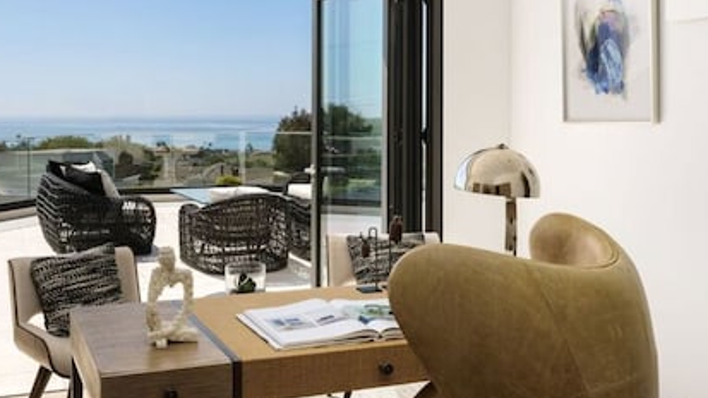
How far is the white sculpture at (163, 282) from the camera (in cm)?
203.3
